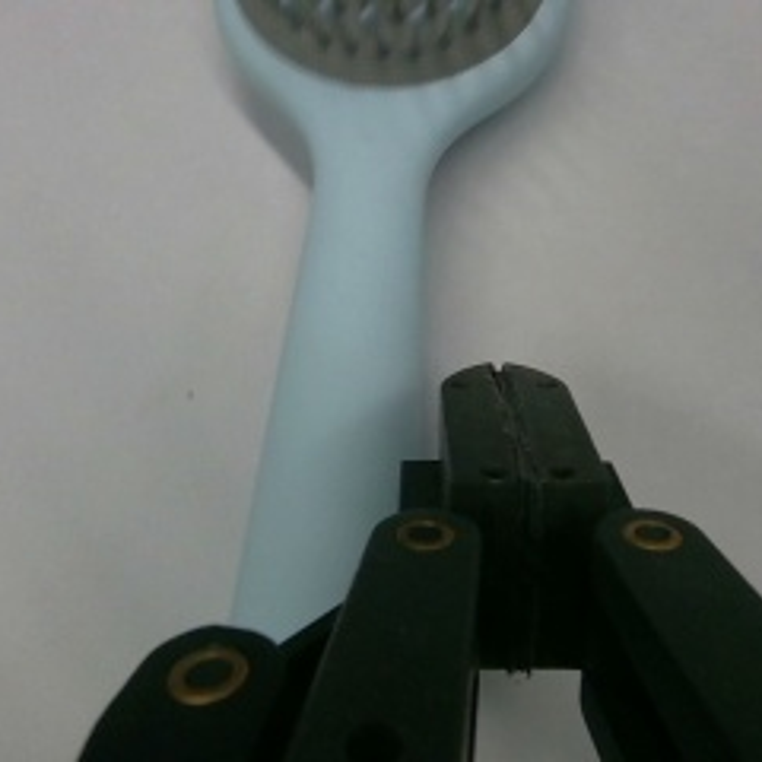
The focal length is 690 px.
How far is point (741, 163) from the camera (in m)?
0.136
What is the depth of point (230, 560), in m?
0.127
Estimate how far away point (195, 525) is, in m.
0.128
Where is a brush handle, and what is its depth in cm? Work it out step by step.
Location: (344, 420)
Edges: (277, 380), (424, 407)
Apparent span = √((424 - 277)² + (407 - 380)²) = 149 px
Physical span ≈ 2.3 cm
Distance = focal length · physical span / apparent span = 690 · 2.3 / 149 = 10.7 cm
